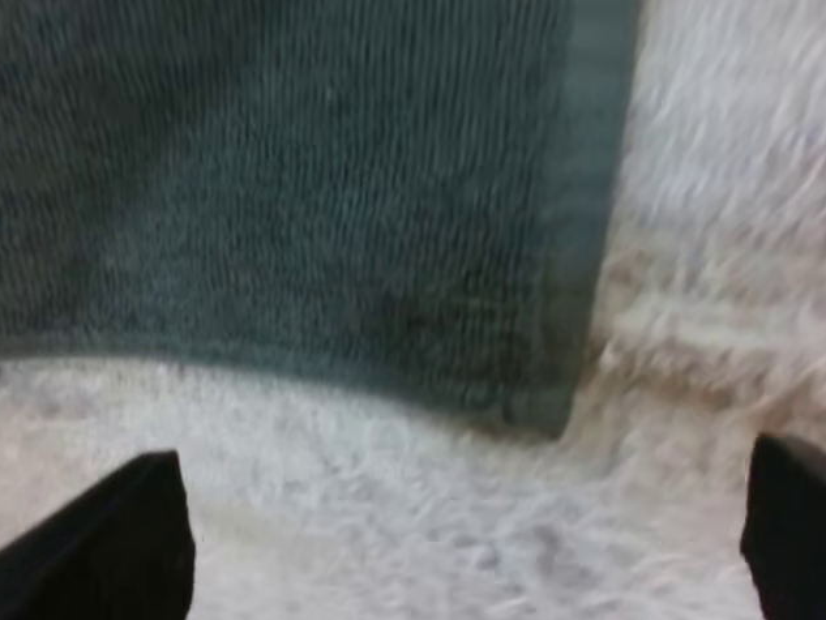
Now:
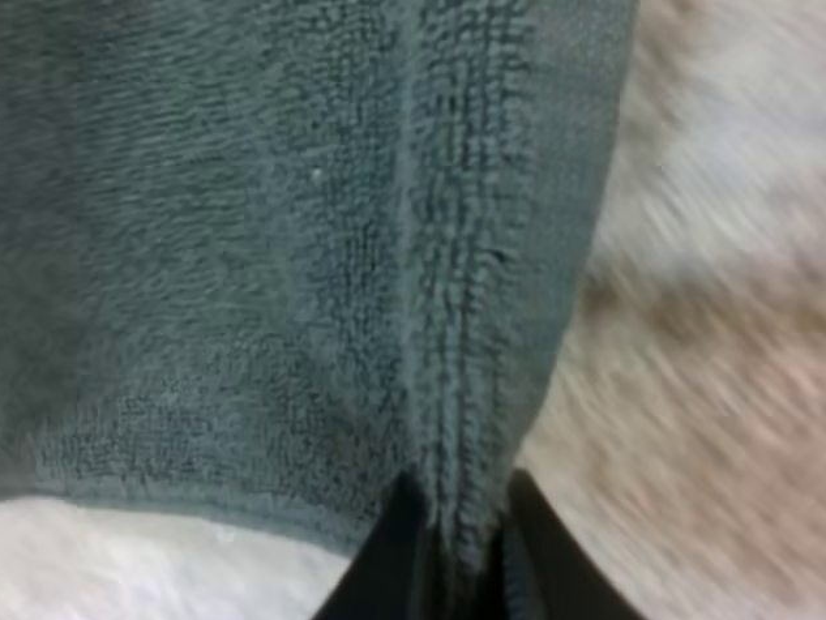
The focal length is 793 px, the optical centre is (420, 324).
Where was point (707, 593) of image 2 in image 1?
out of view
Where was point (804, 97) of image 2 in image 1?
out of view
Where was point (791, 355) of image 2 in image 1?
out of view
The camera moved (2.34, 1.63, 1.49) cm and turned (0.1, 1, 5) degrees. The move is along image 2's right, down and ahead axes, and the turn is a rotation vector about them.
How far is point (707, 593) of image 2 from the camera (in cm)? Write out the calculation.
In image 1: out of view, so can't triangulate
Depth by eye ~ 14.6 cm
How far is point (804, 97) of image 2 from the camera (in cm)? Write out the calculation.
In image 1: out of view, so can't triangulate
Depth by eye ~ 11.9 cm
